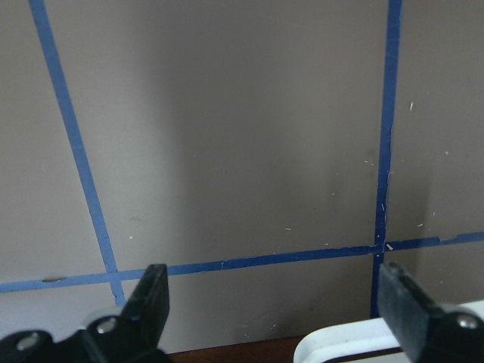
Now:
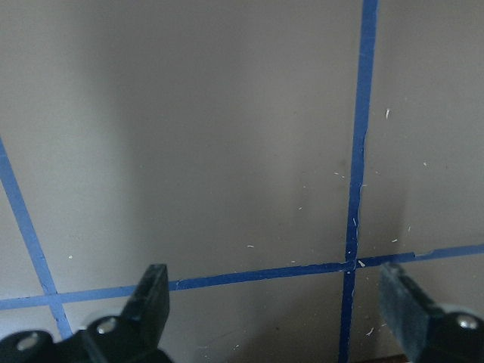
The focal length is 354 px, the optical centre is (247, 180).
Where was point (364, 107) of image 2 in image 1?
[390, 102]
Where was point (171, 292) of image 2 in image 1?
[216, 271]
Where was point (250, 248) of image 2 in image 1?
[288, 231]
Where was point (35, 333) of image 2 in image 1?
on the gripper
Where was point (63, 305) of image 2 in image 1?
[122, 282]
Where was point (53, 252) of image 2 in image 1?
[116, 233]
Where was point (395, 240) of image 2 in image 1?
[420, 225]
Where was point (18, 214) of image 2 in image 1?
[89, 198]
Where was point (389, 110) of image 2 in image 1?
[412, 103]
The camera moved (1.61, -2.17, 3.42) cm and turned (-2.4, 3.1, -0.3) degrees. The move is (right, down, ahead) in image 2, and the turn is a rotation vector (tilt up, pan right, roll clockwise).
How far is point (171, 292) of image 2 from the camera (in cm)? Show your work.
In image 1: (216, 271)
Lens distortion: small
With the camera's turn undone = (216, 271) rotated by (2.4, -3.1, 0.3) degrees = (197, 256)
Shift in y = 256 - 292 = -36 px
Pixels from centre = 256 - 180 = 76 px
Depth = (focal length * move down - pixels from centre * move ahead) / shift = (354 * (-2.17) - 76 * 3.42) / (-36) = (-768.18 - 259.92) / (-36) = -1028.1 / (-36) = 28.6 cm
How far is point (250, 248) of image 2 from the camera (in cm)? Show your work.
In image 1: (288, 231)
Lens distortion: small
With the camera's turn undone = (288, 231) rotated by (2.4, -3.1, 0.3) degrees = (268, 216)
Shift in y = 216 - 248 = -32 px
Pixels from centre = 216 - 180 = 36 px
Depth = (focal length * move down - pixels from centre * move ahead) / shift = (354 * (-2.17) - 36 * 3.42) / (-32) = (-768.18 - 123.12) / (-32) = -891.3 / (-32) = 27.9 cm
